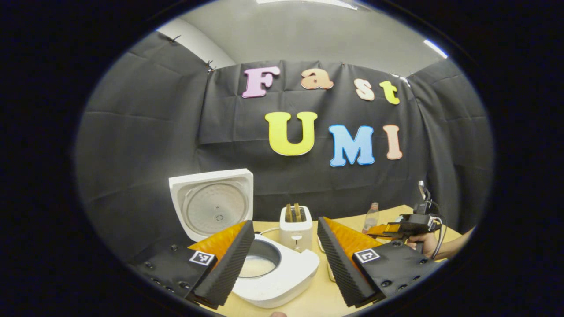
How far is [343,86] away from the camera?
875 millimetres

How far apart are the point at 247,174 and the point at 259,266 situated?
40.3 centimetres

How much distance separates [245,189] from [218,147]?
63.4 centimetres

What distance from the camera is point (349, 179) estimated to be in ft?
2.935

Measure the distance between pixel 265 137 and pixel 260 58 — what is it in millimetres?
2281

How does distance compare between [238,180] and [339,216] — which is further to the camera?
[339,216]

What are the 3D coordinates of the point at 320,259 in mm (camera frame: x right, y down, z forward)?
(155, 460, 420)

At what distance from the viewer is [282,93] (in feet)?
2.948

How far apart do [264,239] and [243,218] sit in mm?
113

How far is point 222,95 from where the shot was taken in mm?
910

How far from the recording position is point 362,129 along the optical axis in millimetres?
881

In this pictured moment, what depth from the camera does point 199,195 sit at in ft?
1.009

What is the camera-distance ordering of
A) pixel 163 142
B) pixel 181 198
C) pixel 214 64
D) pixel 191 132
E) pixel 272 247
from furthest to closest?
1. pixel 214 64
2. pixel 191 132
3. pixel 163 142
4. pixel 272 247
5. pixel 181 198

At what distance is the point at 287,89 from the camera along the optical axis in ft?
2.956

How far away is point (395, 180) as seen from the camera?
87.1 centimetres

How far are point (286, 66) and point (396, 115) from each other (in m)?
1.044

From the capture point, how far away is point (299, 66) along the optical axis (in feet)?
2.905

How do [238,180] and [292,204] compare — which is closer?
[238,180]

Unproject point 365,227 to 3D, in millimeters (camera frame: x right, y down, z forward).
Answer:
(368, 337, 472)

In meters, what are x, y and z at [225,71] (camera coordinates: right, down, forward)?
(-0.492, -0.871, 0.905)

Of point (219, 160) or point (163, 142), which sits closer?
point (163, 142)

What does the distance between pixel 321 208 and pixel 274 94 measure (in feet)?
3.220

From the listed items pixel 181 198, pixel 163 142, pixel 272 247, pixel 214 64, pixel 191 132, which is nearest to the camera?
pixel 181 198
